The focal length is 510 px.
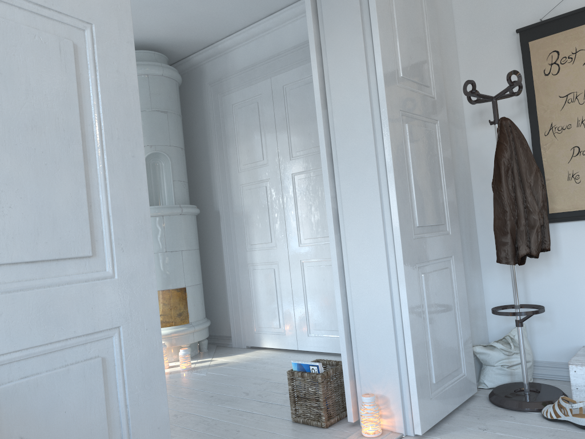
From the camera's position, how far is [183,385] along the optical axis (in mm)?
3555

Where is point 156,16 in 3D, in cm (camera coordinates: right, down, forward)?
(-108, -168, 403)

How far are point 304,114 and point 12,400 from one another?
3.42 metres

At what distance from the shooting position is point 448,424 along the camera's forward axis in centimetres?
238

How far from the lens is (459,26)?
319 cm

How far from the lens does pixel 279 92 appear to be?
4242mm

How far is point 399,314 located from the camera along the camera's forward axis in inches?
90.7

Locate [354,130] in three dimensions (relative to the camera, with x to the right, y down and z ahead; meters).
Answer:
(0.29, -0.46, 2.40)

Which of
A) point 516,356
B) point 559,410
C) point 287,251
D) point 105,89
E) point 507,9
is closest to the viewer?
point 105,89

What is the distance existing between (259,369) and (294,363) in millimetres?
1259

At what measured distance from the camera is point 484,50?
10.2 ft

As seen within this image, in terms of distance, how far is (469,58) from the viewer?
10.4ft

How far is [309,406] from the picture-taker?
8.40ft

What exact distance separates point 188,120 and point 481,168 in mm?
3050

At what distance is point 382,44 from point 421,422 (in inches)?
66.8

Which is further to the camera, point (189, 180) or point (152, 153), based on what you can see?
point (189, 180)

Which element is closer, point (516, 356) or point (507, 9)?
point (516, 356)

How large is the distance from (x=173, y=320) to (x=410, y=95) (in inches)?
111

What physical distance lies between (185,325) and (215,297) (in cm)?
66

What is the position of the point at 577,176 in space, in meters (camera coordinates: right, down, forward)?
(1.56, -0.29, 2.78)

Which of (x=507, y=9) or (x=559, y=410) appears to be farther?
(x=507, y=9)

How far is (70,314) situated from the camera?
1078 mm

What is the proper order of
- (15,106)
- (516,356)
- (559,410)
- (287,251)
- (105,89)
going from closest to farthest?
(15,106), (105,89), (559,410), (516,356), (287,251)
